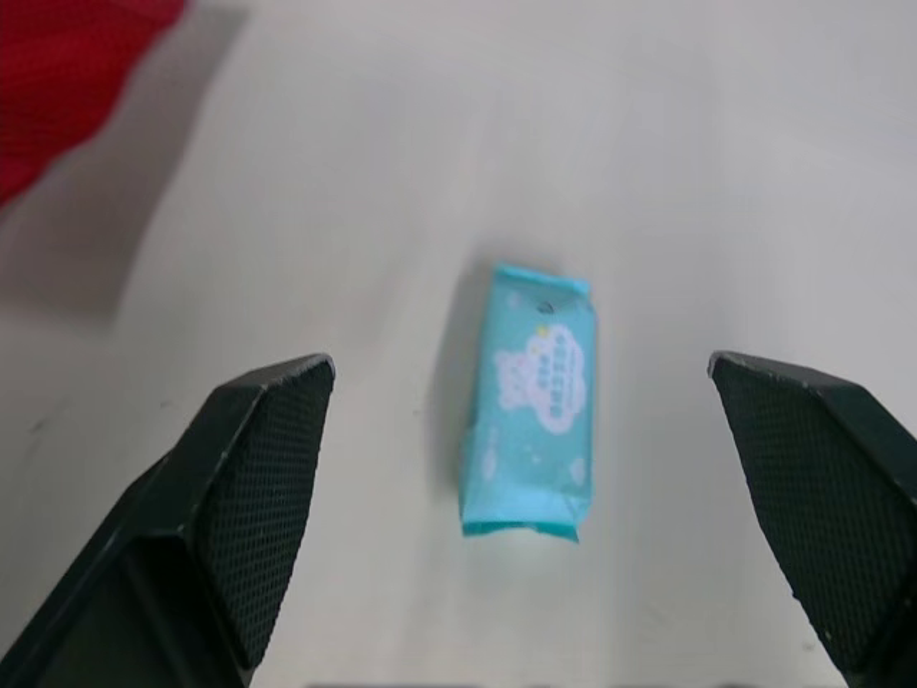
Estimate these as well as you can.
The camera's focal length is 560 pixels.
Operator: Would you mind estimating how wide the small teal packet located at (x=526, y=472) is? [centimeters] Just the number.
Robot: 4.4
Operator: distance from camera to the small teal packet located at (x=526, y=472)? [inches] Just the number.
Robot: 7.8
